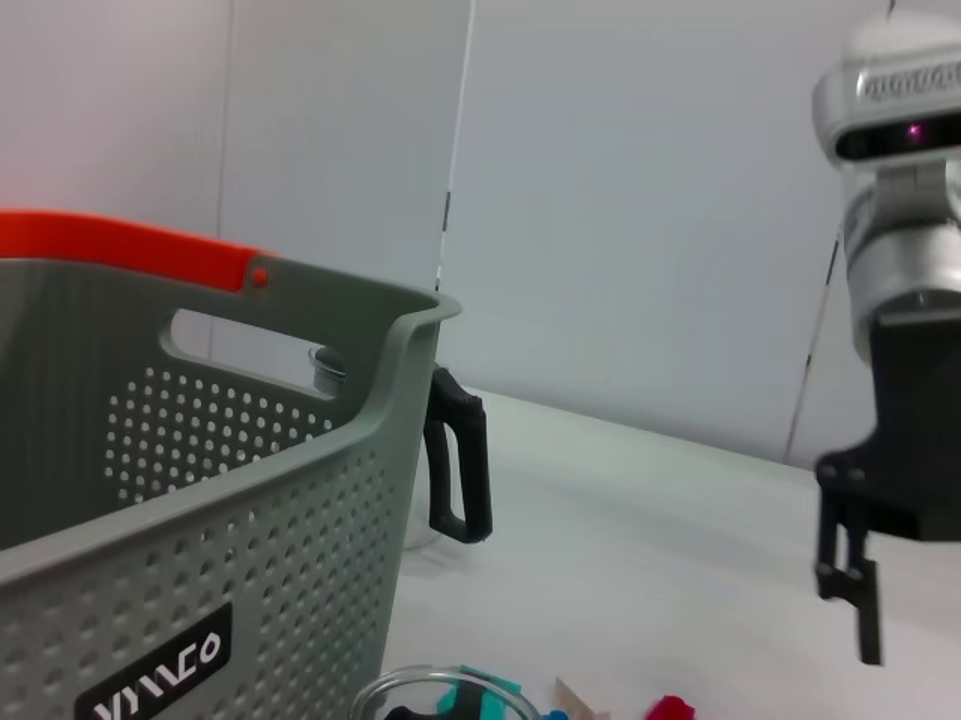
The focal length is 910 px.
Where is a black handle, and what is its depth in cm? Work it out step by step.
Position in the image: (455, 408)
Edges: (451, 376), (461, 542)
Size in the image = √((461 − 451)² + (542 − 376)²) = 166 px
Real size ≈ 10.4 cm
Depth = focal length × real size / size in the image = 910 × 10.4 / 166 = 57.0 cm
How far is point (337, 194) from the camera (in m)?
0.761
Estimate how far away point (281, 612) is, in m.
0.312
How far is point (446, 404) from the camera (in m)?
0.549
